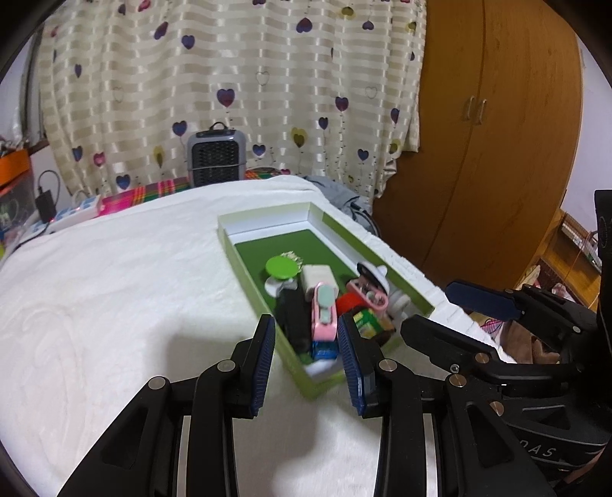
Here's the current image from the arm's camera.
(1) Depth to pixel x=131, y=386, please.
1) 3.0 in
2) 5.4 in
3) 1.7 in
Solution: 2)
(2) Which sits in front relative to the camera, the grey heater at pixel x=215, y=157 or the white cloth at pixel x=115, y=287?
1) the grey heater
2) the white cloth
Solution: 2)
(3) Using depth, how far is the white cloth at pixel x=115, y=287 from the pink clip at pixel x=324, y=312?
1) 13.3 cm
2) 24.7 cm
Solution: 2)
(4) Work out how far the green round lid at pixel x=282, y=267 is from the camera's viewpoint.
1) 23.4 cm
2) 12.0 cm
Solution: 1)
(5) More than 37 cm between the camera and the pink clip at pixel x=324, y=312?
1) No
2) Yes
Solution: 1)
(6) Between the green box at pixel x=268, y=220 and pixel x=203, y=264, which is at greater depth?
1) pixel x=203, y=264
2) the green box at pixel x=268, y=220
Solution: 2)
